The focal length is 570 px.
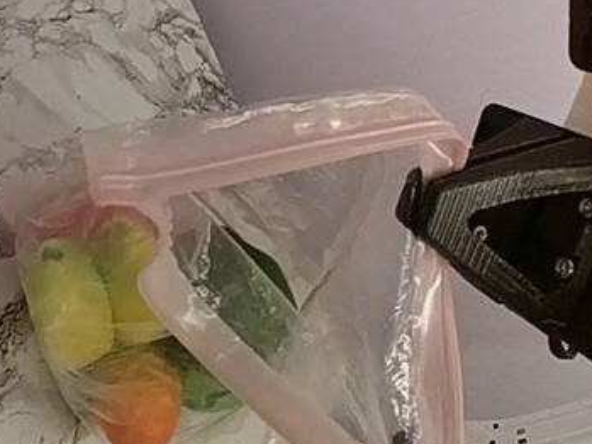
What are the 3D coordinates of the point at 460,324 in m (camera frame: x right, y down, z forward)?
(0.219, 0.134, 0.730)

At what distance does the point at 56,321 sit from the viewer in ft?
0.790

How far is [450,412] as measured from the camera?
171 mm

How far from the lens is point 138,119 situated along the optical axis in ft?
1.593

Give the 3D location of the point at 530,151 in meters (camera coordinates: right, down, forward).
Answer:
(0.072, -0.021, 0.165)

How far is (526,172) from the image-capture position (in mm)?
156

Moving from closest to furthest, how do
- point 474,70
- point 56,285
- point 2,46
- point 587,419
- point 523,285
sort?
point 523,285, point 56,285, point 2,46, point 587,419, point 474,70

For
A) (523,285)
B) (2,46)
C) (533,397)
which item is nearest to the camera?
(523,285)

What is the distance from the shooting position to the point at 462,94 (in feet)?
2.150

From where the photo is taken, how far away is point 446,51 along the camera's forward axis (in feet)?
2.124

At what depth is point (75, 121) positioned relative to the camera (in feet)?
1.334

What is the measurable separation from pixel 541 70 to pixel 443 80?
12.1 cm

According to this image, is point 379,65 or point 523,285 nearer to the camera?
point 523,285

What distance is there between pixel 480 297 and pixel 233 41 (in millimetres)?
460

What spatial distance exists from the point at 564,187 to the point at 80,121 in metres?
0.359

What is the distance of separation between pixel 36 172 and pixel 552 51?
566 millimetres

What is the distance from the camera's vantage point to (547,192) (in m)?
0.160

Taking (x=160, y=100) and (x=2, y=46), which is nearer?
(x=2, y=46)

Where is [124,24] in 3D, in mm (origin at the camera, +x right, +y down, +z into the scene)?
(-162, -193, 514)

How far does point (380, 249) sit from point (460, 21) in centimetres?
56.0

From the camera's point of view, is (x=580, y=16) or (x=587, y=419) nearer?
(x=580, y=16)

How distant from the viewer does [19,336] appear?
0.299 meters

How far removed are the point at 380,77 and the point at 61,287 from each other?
0.527 meters
